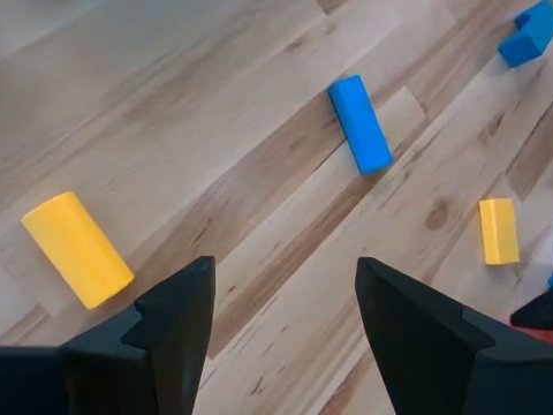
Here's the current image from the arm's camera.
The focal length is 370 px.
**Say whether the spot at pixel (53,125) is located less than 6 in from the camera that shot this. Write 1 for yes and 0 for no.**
0

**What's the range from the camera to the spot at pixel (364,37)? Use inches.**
12.8 in

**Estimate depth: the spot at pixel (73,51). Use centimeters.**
22.5 cm

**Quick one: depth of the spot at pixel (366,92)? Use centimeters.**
32.0 cm

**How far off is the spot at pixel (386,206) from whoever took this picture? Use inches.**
12.5 in

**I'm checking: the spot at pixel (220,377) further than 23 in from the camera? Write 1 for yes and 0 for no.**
0

